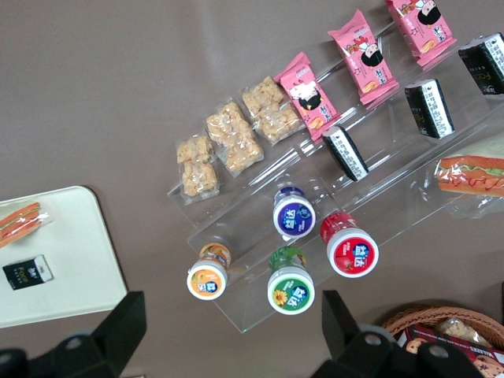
[request] In this wrist-cam shot, is the green gum located at (290, 287) on the left or the right side of the fingers?
[reply] Right for the green gum located at (290, 287).
[request] Would moving the gripper 82 millimetres in its pointing direction leave it still before the green gum located at (290, 287)?
[reply] Yes.
